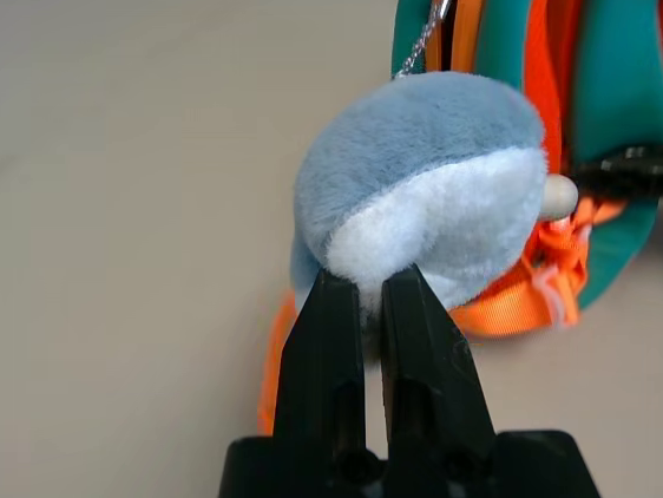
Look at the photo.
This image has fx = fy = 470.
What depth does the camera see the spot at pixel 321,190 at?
4.7 in.

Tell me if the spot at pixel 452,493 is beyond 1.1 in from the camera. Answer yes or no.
Yes.

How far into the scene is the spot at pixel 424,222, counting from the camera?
4.8 in.

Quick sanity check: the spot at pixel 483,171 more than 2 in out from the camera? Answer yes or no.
Yes.

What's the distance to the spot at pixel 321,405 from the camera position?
3.1 in.

